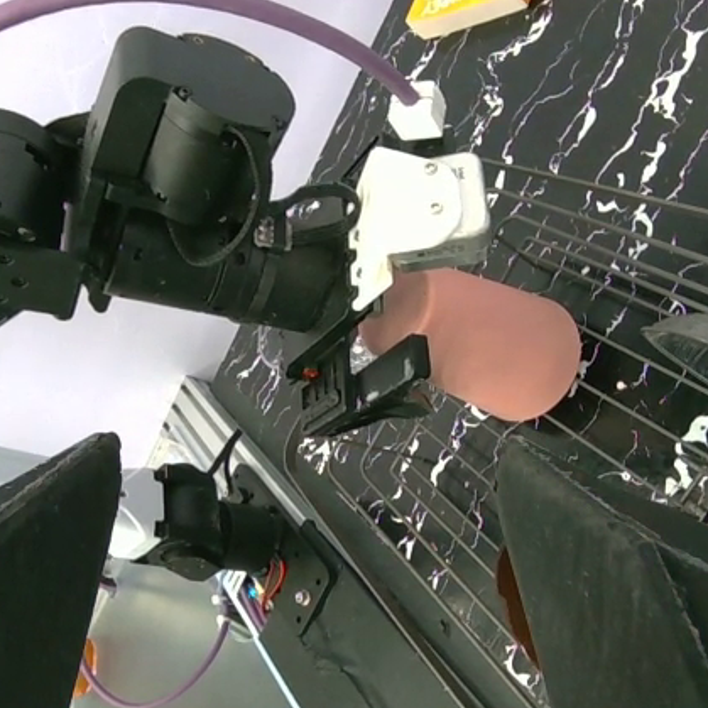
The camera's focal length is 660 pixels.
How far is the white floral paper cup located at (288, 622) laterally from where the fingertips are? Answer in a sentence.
I can't see the white floral paper cup here.
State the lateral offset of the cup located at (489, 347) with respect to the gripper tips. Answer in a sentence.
Laterally, the cup located at (489, 347) lies away from the gripper tips by 10.6 cm to the right.
